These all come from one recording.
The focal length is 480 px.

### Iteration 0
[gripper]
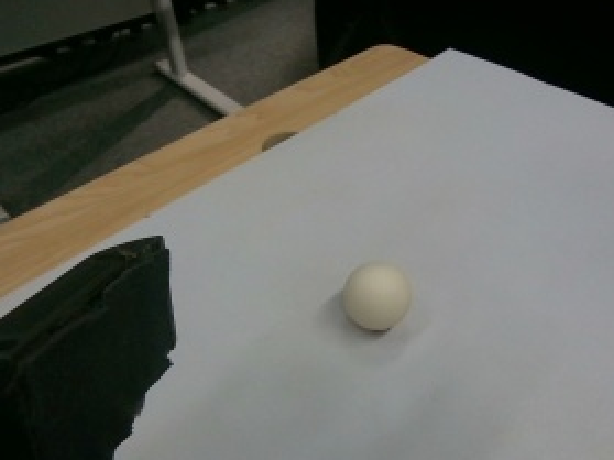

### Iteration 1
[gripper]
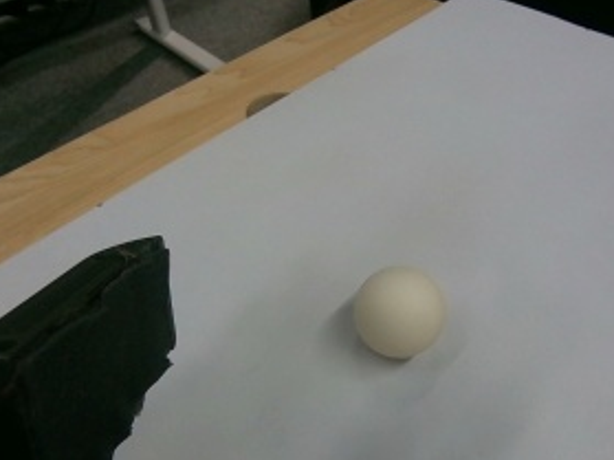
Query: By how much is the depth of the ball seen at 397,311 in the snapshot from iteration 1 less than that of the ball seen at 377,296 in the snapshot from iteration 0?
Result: 7.0 cm
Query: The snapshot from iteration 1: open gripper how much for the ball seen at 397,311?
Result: 4.0 cm
